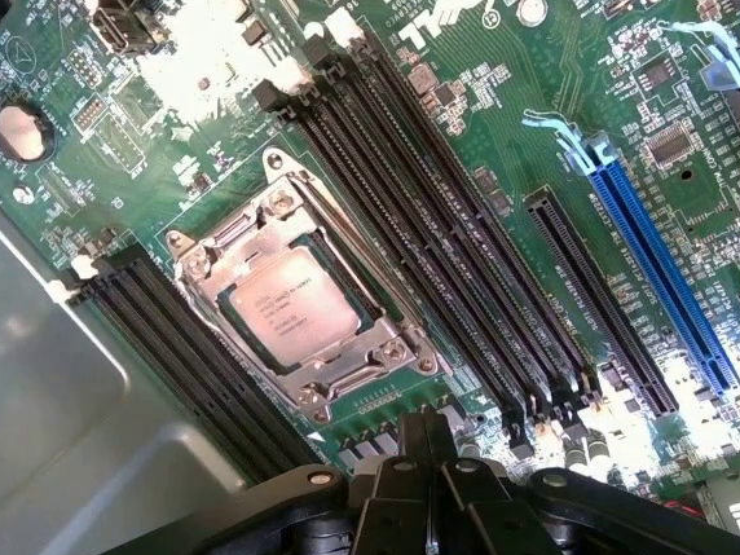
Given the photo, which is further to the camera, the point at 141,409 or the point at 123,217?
the point at 141,409

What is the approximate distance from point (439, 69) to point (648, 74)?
5.9cm

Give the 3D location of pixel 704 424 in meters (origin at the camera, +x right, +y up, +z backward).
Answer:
(0.121, -0.054, -0.180)

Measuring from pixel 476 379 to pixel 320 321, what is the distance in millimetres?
64

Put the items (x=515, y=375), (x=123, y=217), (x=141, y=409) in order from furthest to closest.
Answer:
(x=141, y=409), (x=123, y=217), (x=515, y=375)

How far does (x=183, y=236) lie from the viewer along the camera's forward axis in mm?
201

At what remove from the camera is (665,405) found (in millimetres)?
169

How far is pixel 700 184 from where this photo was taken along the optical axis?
14.9cm

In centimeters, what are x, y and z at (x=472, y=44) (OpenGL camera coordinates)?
(3.0, 6.9, -15.0)

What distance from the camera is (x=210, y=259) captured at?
0.195m

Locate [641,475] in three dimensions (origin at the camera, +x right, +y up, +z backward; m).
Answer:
(0.106, -0.078, -0.194)

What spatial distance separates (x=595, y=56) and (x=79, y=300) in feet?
0.682

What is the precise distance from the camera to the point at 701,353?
6.25 inches

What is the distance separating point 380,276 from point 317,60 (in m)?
0.075

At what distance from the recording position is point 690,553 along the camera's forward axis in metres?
0.076

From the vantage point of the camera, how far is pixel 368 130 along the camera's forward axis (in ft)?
0.539

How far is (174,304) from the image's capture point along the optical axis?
0.695 feet

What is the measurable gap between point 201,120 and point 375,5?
72mm

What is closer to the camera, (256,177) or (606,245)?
(606,245)

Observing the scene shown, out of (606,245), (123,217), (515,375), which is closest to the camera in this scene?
(606,245)

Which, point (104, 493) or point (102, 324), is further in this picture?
point (102, 324)

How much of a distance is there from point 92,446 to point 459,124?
186mm

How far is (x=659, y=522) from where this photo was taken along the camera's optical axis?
8.4cm
